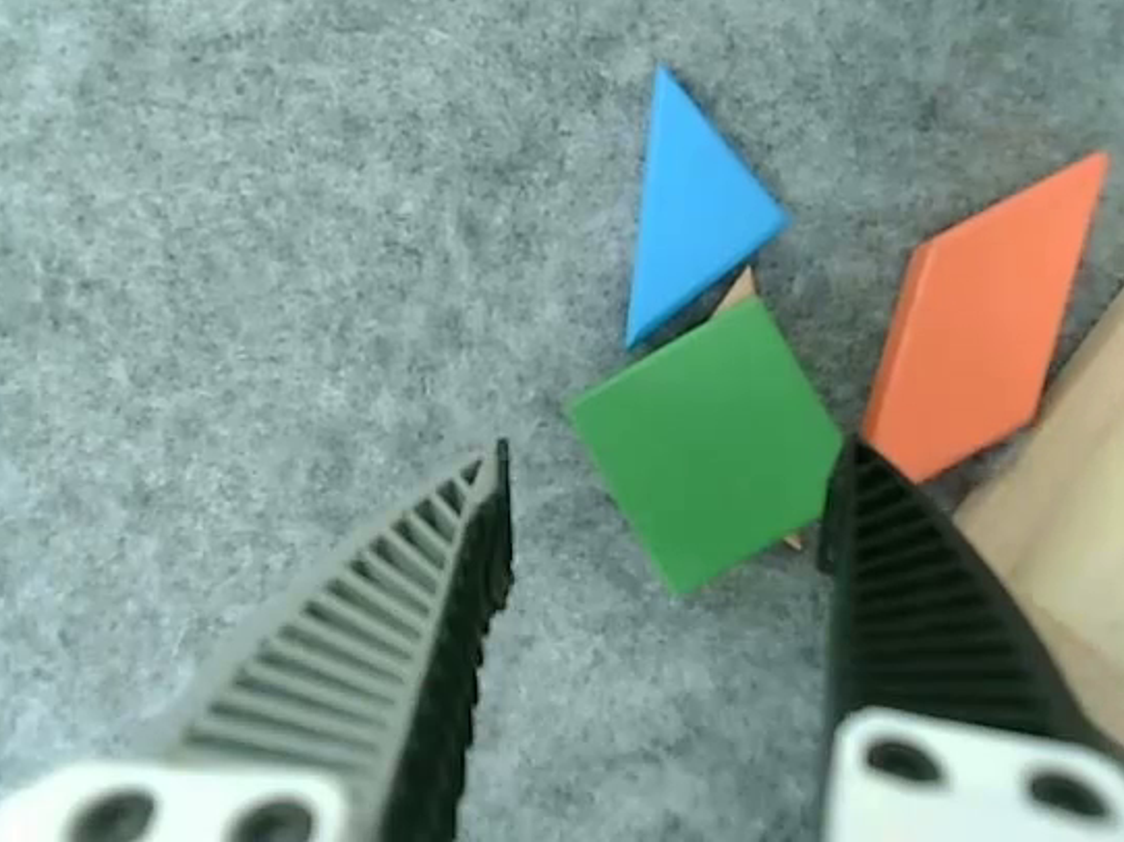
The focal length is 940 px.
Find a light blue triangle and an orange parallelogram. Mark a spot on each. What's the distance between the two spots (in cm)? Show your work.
Light blue triangle: at (691, 229), depth ≈ 14.0 cm
Orange parallelogram: at (981, 334), depth ≈ 14.3 cm
Gap in the image plane ≈ 4.7 cm
Depth gap = 14.3 - 14.0 = 0.3 cm
Straight-line distance = sqrt(gap in the image plane^2 + depth gap^2) = sqrt(4.7^2 + 0.3^2) = 4.7 cm
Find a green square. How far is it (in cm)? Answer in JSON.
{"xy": [712, 438], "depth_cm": 13.4}
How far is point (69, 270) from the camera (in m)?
0.144
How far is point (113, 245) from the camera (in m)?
0.145
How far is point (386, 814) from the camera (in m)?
0.073
